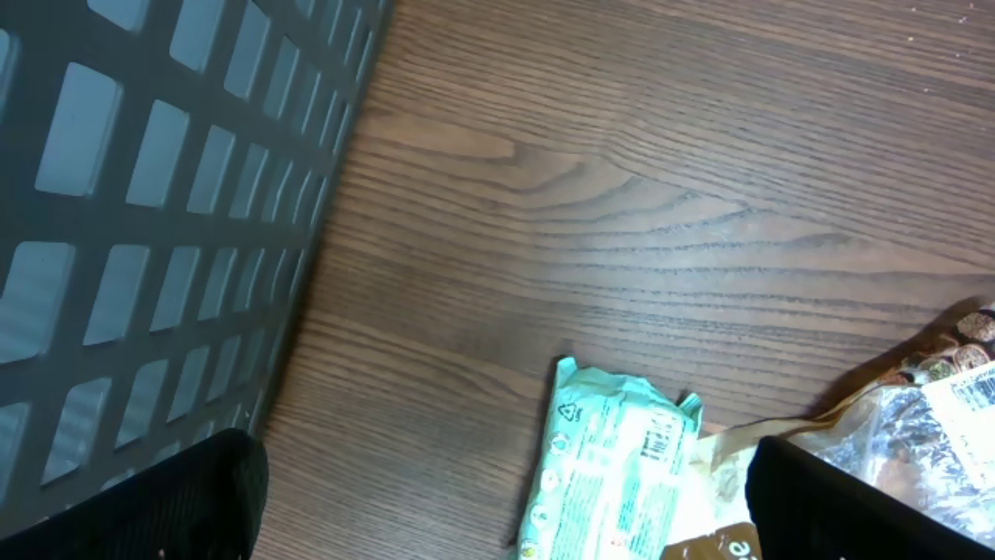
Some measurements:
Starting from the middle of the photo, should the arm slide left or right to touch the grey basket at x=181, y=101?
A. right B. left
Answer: B.
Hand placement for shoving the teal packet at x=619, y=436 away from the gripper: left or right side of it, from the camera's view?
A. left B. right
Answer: A.
